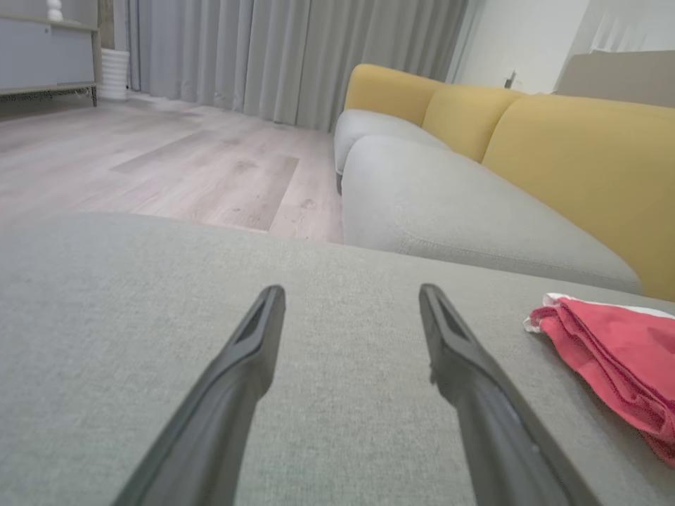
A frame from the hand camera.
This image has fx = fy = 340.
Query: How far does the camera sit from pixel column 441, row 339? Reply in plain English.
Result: Seen from the camera, pixel column 441, row 339 lies at a depth of 0.081m.
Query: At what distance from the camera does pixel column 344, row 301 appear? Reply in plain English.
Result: Measured from the camera, pixel column 344, row 301 is 0.291m away.
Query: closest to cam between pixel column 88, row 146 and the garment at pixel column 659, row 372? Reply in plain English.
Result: Comparing how far pixel column 88, row 146 and the garment at pixel column 659, row 372 are from the camera, the nearer is the garment at pixel column 659, row 372.
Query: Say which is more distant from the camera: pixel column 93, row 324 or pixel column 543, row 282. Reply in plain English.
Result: Comparing pixel column 93, row 324 with pixel column 543, row 282, the object at greater depth is pixel column 543, row 282.
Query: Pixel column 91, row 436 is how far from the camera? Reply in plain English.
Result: From the lens, pixel column 91, row 436 is about 0.159m away.
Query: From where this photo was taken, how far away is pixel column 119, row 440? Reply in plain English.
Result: The camera sees pixel column 119, row 440 at a depth of 0.159m.
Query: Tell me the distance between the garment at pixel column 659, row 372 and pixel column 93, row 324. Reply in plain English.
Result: Going straight from the garment at pixel column 659, row 372 to pixel column 93, row 324 covers 0.370m.
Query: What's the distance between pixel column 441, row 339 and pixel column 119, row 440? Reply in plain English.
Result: As the crow flies, pixel column 441, row 339 to pixel column 119, row 440 is 0.165m.
